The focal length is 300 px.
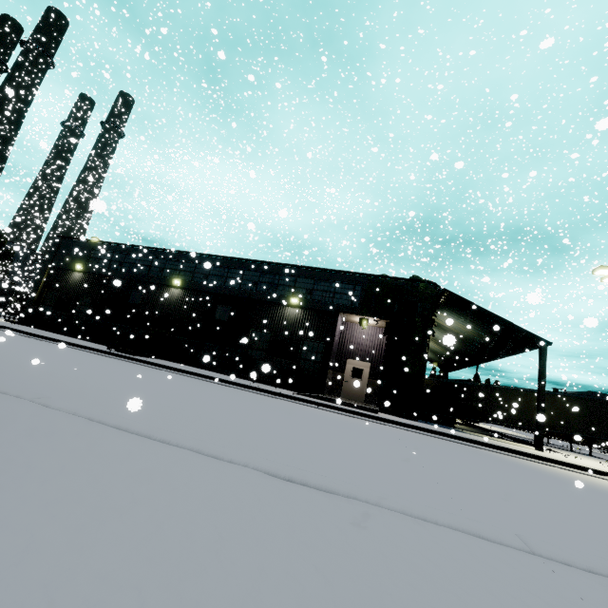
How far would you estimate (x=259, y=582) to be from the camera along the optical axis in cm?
149

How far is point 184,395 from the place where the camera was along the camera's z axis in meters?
8.78

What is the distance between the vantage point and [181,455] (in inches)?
118

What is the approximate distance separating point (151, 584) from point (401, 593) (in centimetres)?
128

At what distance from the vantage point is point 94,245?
2494 cm

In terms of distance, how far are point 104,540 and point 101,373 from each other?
31.4 ft

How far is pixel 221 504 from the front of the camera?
216cm

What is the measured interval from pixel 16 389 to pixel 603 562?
6566mm

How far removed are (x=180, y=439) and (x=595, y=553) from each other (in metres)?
5.10

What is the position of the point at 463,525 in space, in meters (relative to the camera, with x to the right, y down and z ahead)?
(1.43, 2.00, 2.73)

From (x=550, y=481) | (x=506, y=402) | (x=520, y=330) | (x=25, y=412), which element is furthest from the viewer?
(x=506, y=402)

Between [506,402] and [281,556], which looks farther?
[506,402]

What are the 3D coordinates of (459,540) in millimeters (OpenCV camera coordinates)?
(1277, 1941, 2500)

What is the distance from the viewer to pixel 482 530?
275 centimetres

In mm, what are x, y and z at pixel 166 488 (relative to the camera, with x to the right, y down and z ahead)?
(-1005, 1352, 2225)

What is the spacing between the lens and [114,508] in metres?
1.84

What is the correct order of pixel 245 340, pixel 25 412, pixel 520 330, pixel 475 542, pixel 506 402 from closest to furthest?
pixel 475 542 → pixel 25 412 → pixel 245 340 → pixel 520 330 → pixel 506 402

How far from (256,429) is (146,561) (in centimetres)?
506

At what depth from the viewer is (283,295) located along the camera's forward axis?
19938 mm

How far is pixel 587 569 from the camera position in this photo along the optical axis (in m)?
2.47

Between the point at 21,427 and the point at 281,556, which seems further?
the point at 21,427

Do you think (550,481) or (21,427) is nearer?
(21,427)

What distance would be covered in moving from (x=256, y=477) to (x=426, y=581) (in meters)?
1.56
